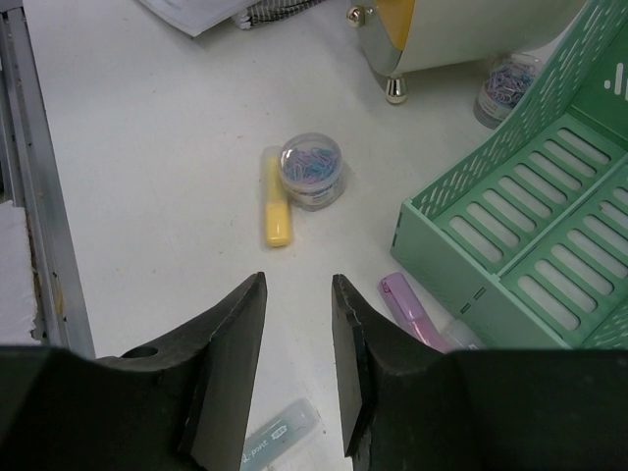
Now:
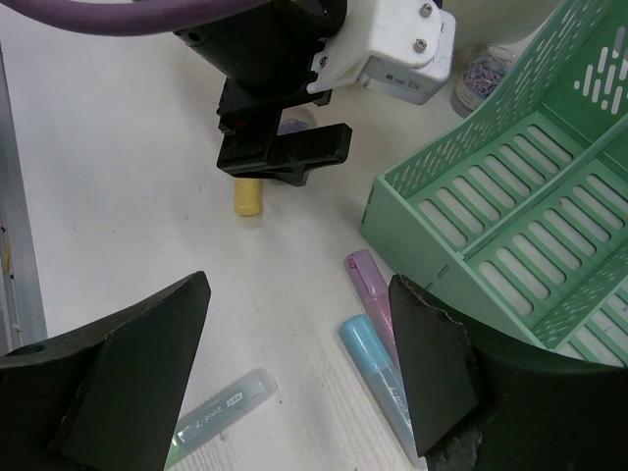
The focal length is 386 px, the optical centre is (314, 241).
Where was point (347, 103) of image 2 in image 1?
[370, 124]
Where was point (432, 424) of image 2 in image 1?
on the gripper
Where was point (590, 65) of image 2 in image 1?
[620, 63]
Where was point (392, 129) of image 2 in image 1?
[416, 146]
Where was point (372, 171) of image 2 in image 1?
[399, 191]
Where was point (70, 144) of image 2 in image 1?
[109, 189]
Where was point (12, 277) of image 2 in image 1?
[65, 319]
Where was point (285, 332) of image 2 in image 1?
[324, 360]
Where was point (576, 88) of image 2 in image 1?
[607, 88]
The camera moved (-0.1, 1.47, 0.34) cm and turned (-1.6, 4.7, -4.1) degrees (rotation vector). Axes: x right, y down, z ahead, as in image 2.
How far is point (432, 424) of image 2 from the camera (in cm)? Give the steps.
Same point in image 1: it moves with the camera, so can't triangulate
Estimated depth ≈ 9.9 cm
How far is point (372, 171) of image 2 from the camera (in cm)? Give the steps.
Same point in image 1: (399, 191)
Lens distortion: small
Corrected for the turn = (399, 191) rotated by (1.6, -4.7, 4.1) degrees = (370, 186)
Disparity in y = 186 - 171 = 15 px
Pixels from centre = 186 - 241 = -55 px
Depth = (focal length · move down - pixels from centre · move ahead) / disparity = (386 · 1.47 - (-55) · 0.34) / 15 = (567.42 - (-18.7)) / 15 = 586.12 / 15 = 39.1 cm
